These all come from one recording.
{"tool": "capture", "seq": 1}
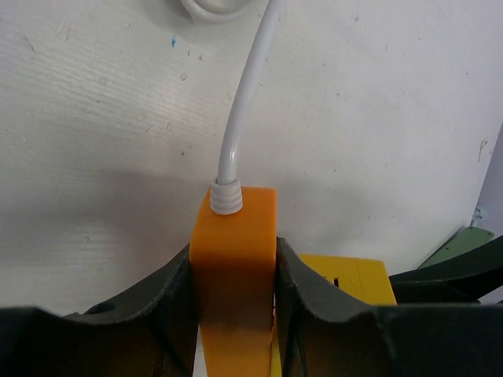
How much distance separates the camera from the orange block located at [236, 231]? The camera's distance to the orange block located at [236, 231] comes out to 11.2 centimeters.
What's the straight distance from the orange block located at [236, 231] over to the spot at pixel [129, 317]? The real-world distance between the orange block located at [236, 231] and the spot at pixel [129, 317] is approximately 5.4 centimeters.
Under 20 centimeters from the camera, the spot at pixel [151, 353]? Yes
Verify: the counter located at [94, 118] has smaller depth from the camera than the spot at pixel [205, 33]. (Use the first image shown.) Yes
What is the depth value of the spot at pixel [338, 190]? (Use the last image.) Seen from the camera, the spot at pixel [338, 190] lies at a depth of 30.9 centimeters.
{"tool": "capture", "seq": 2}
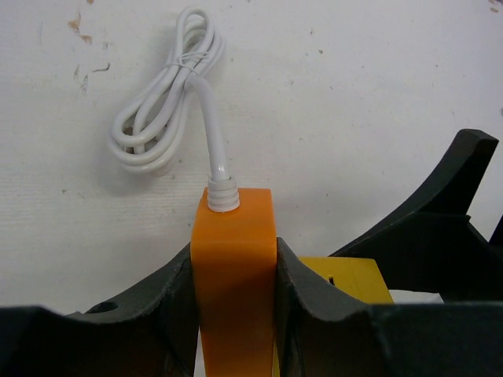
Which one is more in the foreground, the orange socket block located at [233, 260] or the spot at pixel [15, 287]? Between the spot at pixel [15, 287] and the orange socket block located at [233, 260], the nearer to the camera turns out to be the orange socket block located at [233, 260].
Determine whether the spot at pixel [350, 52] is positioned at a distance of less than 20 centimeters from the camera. No
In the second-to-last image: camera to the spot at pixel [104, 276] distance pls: The spot at pixel [104, 276] sits 17.6 centimeters from the camera.
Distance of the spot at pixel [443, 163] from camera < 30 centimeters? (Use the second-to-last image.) No
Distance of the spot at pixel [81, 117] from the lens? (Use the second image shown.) The camera depth at the spot at pixel [81, 117] is 24.8 centimeters.
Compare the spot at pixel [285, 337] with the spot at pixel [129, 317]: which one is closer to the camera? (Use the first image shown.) Of the two, the spot at pixel [285, 337] and the spot at pixel [129, 317], the one nearest the camera is the spot at pixel [129, 317].
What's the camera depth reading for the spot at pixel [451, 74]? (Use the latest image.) In camera coordinates, the spot at pixel [451, 74] has a depth of 51.7 centimeters.
